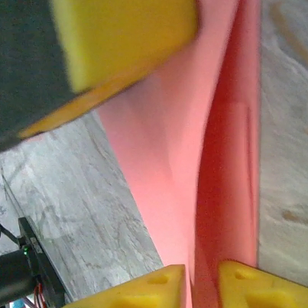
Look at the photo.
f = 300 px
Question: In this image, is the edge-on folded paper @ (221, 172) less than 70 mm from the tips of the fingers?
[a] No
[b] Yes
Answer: b

